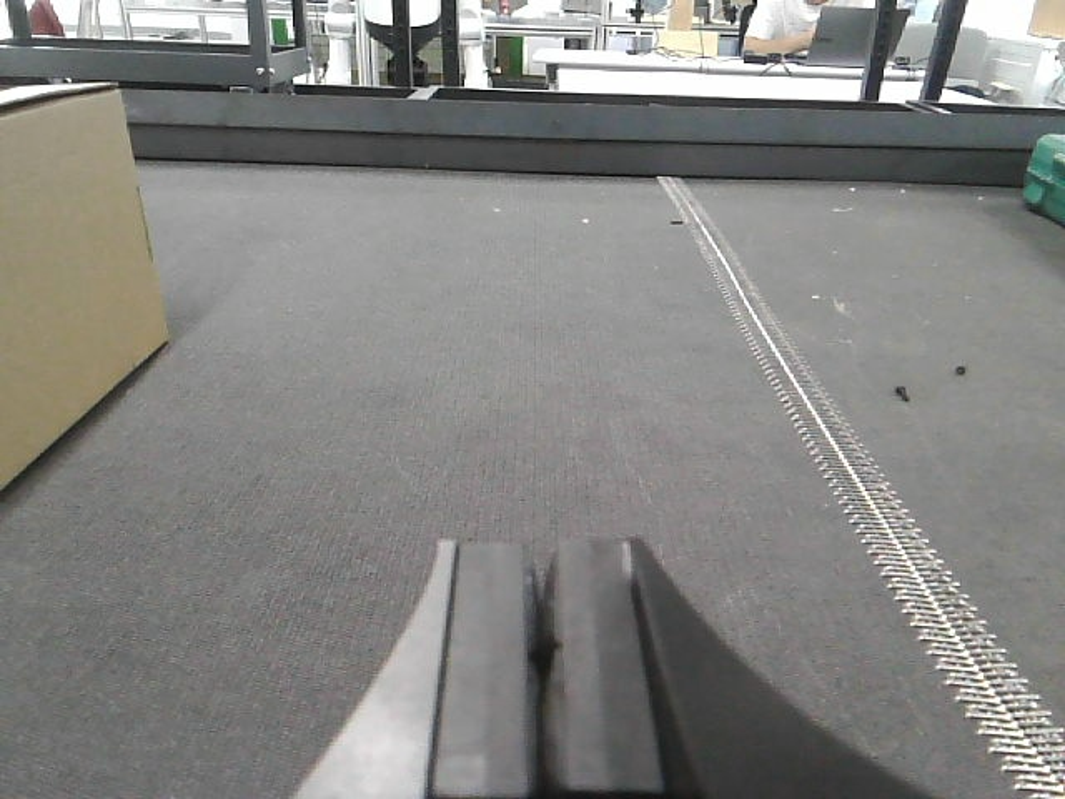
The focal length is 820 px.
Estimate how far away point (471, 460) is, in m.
0.399
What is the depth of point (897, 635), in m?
0.302
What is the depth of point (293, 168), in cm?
92.0
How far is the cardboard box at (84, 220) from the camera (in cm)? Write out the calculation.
Physical size: about 16.5 cm
Edge pixels: (84, 85), (84, 413)
Size in the image = 413 - 85 = 328 px
Distance = focal length * physical size / size in the image = 820 * 16.5 / 328 = 41.2 cm
